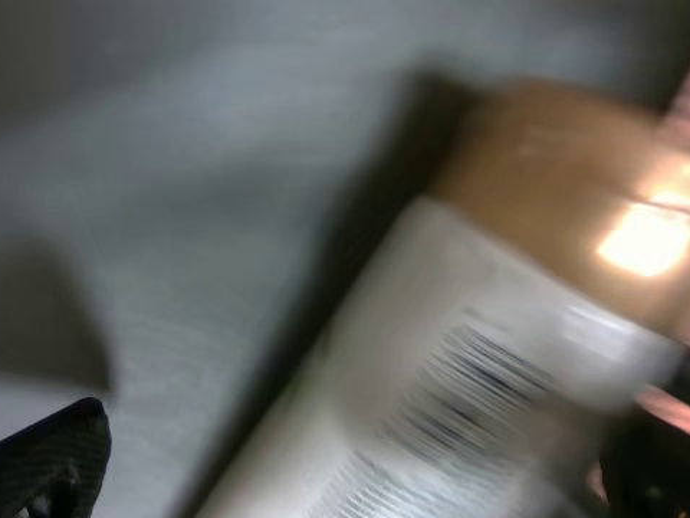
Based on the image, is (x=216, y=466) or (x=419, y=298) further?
(x=216, y=466)

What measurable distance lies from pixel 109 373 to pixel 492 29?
0.353 feet

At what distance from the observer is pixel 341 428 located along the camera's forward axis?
8.4 cm

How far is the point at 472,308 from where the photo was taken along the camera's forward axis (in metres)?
0.07

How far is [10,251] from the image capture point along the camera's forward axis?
8.8 cm

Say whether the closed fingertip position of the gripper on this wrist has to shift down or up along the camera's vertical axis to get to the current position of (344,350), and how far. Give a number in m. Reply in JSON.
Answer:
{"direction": "up", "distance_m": 0.017}

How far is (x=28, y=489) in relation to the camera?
7.3 cm

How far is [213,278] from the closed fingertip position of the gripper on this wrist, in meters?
0.04

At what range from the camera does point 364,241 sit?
0.337ft

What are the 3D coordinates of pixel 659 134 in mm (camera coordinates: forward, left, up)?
(70, -47, 19)

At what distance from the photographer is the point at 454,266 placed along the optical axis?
0.07 meters

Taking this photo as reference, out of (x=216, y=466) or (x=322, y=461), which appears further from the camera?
(x=216, y=466)

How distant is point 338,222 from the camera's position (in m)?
0.10

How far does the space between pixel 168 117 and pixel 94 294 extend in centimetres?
3.9

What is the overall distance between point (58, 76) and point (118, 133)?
13 mm

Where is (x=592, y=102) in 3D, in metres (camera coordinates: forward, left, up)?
(0.072, -0.038, 0.024)

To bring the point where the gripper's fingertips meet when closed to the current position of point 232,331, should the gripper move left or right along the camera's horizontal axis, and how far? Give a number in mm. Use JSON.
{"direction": "left", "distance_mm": 25}

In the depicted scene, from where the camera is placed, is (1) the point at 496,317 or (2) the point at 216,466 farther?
(2) the point at 216,466

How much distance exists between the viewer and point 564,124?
0.07 meters

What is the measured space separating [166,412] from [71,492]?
0.083 feet

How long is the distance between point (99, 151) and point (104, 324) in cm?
3.5

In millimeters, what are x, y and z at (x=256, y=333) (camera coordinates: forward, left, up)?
(104, 20, -17)

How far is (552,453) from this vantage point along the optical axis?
0.08 metres

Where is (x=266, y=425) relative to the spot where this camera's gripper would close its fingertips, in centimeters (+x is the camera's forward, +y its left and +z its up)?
(0.3, 1.6, -0.1)

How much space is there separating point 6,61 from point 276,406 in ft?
0.26
